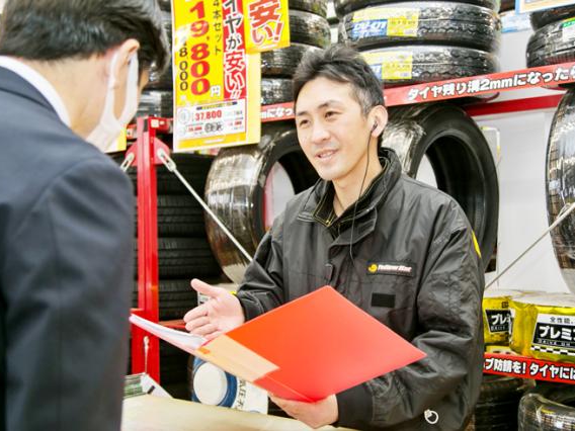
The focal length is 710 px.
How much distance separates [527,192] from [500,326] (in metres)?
1.11

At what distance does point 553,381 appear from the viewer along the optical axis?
8.12ft

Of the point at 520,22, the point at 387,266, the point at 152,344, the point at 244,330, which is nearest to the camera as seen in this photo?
the point at 244,330

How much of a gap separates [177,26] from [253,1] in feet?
1.75

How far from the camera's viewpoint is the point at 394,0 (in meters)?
3.02

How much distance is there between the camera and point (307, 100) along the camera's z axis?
2035mm

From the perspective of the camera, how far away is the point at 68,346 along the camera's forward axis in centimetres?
72

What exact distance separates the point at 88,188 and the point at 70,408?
0.23 meters

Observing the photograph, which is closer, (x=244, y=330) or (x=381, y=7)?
(x=244, y=330)

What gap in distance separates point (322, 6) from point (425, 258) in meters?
2.29

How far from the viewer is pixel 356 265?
1.89 m

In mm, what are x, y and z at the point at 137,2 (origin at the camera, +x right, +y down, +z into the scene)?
(-197, -279, 931)

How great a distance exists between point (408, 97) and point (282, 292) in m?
1.08

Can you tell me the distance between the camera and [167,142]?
13.7 feet

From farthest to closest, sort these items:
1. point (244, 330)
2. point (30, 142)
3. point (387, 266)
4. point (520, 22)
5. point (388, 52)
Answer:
point (520, 22), point (388, 52), point (387, 266), point (244, 330), point (30, 142)

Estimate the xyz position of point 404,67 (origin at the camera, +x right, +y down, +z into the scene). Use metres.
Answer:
(0.49, -0.62, 2.95)

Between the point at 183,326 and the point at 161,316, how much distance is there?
619 millimetres

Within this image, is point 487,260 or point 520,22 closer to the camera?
point 487,260

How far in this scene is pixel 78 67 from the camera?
89 centimetres

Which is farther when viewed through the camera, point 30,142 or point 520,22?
point 520,22

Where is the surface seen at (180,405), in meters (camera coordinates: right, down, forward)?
(-0.27, 0.48, 1.79)

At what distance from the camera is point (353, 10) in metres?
3.20

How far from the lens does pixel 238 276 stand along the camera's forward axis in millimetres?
3536
